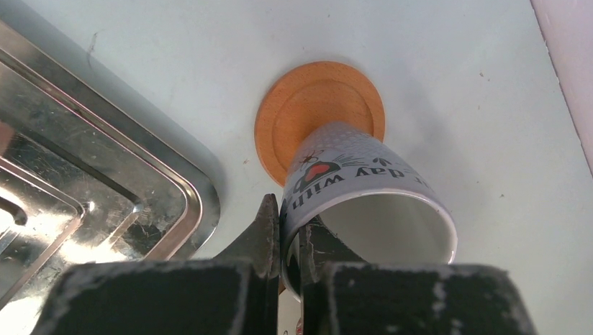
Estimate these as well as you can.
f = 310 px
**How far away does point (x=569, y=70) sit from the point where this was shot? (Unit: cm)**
I'd say 23.9 centimetres.

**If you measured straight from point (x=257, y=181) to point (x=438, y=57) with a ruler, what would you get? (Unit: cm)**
My estimate is 15.3 centimetres.

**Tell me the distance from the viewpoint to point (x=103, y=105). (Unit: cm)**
Approximately 16.6 centimetres.

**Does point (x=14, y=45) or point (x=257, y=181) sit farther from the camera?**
It would be point (x=257, y=181).

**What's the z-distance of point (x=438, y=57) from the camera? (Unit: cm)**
About 21.4 centimetres.

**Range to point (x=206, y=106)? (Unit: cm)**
It's roughly 18.4 centimetres from the lens.

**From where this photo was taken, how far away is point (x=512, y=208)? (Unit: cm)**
The camera is 28.8 centimetres from point (x=512, y=208).

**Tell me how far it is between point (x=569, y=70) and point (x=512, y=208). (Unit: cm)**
Roughly 12.5 centimetres.

